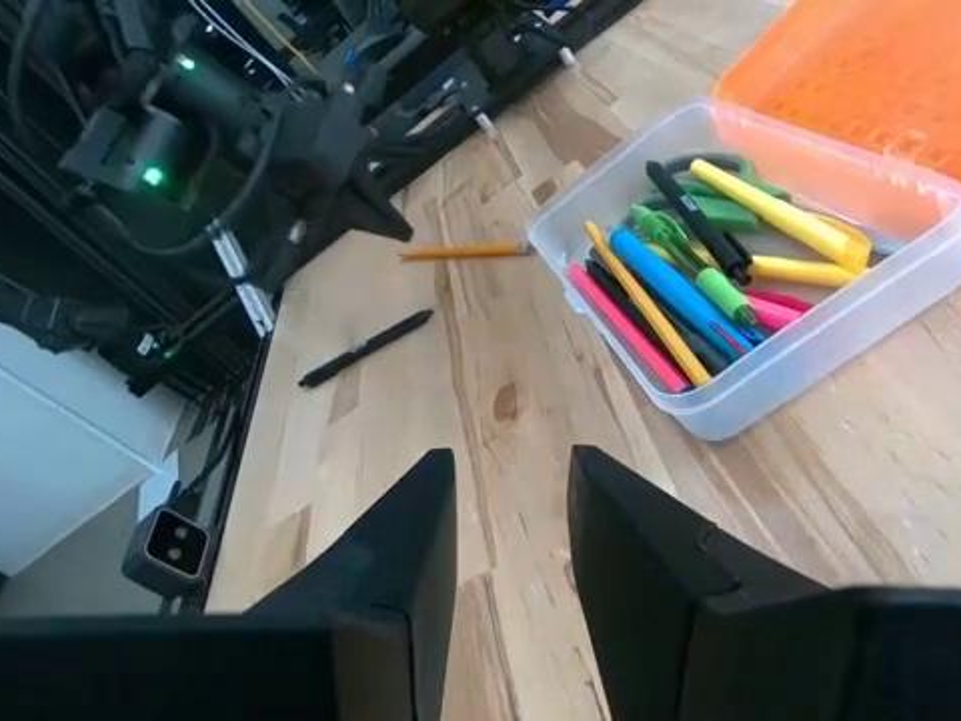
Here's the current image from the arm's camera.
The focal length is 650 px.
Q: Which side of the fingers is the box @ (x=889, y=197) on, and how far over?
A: About 17.0 centimeters to the right, I think.
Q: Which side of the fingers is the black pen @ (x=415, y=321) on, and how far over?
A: About 3.7 centimeters to the left, I think.
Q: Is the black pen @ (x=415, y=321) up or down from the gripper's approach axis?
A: Shift down.
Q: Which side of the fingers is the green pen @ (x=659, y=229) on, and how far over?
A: About 10.2 centimeters to the right, I think.
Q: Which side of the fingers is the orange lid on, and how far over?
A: About 22.3 centimeters to the right, I think.
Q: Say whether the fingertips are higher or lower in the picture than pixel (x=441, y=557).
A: In the picture, the fingertips appear higher than pixel (x=441, y=557).
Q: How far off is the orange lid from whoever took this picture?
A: That's 31.3 centimeters.
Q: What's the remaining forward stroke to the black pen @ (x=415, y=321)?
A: I'd say 38.6 centimeters.
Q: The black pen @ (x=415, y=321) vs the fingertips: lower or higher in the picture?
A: The black pen @ (x=415, y=321) is higher in the picture.
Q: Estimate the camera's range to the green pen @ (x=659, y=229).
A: Maybe 34.6 centimeters.
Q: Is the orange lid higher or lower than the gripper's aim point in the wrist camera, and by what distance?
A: You need 7.4 centimeters up.
